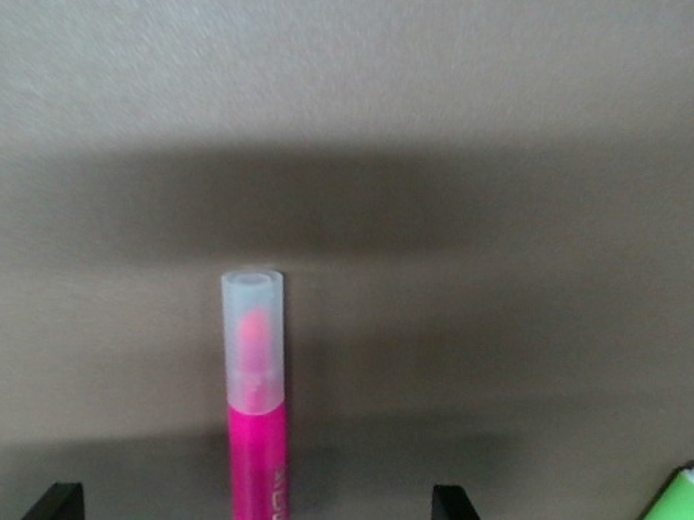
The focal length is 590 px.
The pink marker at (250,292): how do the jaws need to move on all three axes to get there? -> Left by 0.0 inches / up by 2.3 inches / back by 0.5 inches
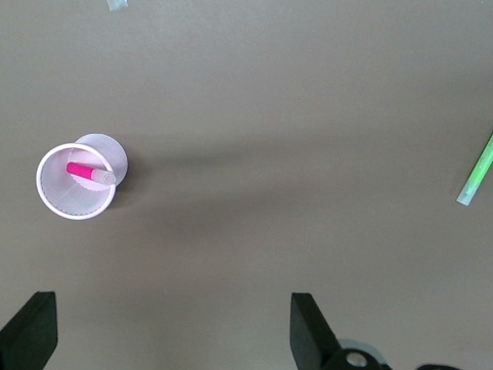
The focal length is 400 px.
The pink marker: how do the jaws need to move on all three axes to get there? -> Left by 4.1 inches / up by 0.3 inches / forward by 11.1 inches
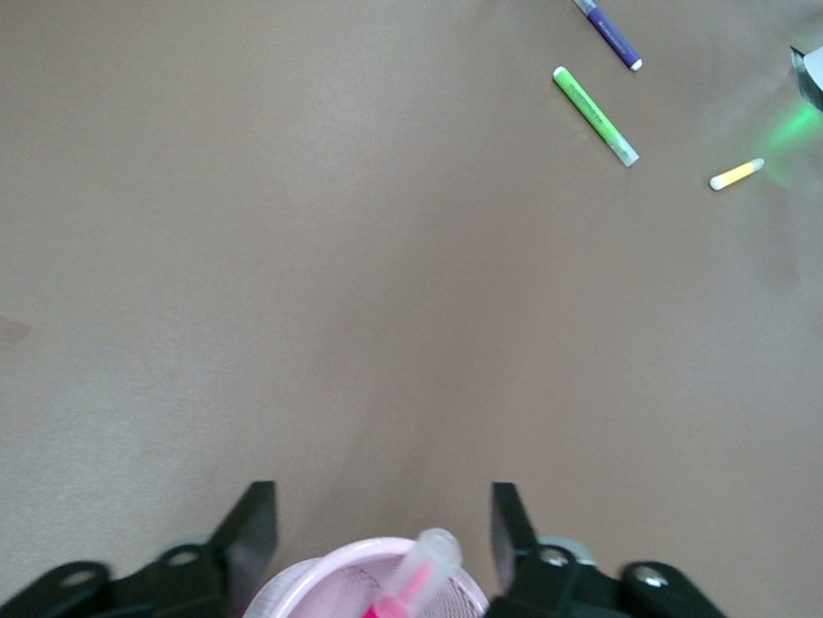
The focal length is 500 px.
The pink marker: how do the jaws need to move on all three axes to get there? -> Right by 0.6 inches / down by 1.0 inches / forward by 0.4 inches
